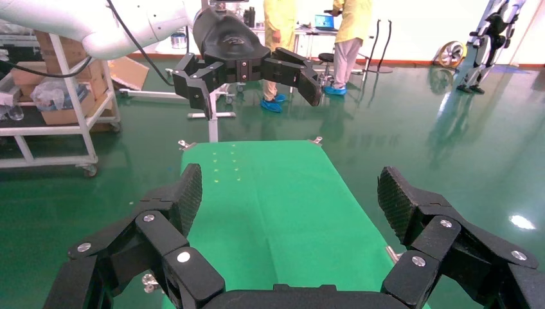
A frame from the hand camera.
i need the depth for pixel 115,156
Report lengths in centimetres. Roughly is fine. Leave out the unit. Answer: 201
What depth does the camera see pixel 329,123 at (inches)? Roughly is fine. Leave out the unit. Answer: 109
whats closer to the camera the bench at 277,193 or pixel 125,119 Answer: bench at 277,193
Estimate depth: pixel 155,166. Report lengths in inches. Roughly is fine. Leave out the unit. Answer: 75
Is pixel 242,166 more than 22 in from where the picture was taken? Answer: Yes
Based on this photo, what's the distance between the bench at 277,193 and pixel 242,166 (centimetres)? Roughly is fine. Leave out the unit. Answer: 20
